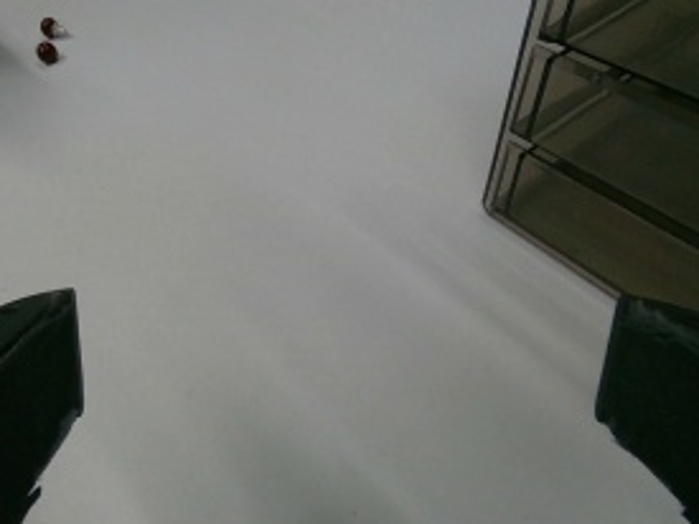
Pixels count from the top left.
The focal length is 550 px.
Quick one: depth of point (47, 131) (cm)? Approx. 25.9 cm
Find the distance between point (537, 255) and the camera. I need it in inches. Approx. 8.1 in
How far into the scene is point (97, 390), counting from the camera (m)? Approx. 0.172 m
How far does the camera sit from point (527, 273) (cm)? Approx. 20.1 cm
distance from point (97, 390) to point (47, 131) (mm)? Approx. 154 mm
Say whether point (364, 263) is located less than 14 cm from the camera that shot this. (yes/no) No
